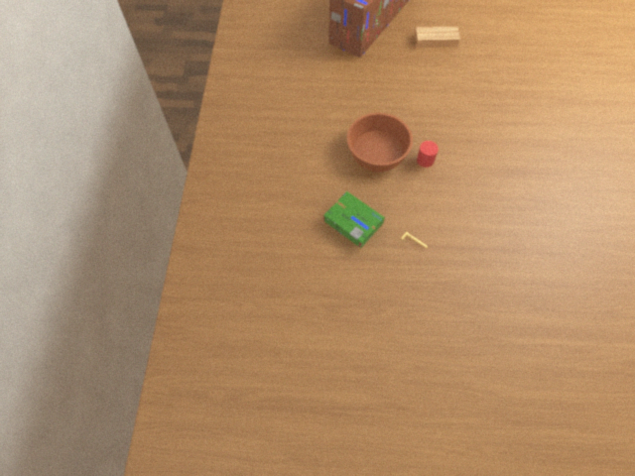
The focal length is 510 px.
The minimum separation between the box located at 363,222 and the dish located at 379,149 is 49 mm.
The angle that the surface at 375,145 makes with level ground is 0 degrees.
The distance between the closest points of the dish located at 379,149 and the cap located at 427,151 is 11 mm.
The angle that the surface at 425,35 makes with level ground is 2 degrees.
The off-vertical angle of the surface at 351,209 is 90 degrees.
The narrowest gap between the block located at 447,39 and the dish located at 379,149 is 178 mm.
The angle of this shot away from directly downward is 27 degrees.
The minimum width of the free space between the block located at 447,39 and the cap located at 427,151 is 217 mm.
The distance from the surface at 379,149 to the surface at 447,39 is 246 mm.
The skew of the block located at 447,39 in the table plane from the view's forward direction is 90 degrees.
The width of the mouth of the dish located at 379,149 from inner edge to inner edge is 87 mm.
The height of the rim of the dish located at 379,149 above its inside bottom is 27 mm.
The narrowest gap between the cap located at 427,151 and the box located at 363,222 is 111 mm.
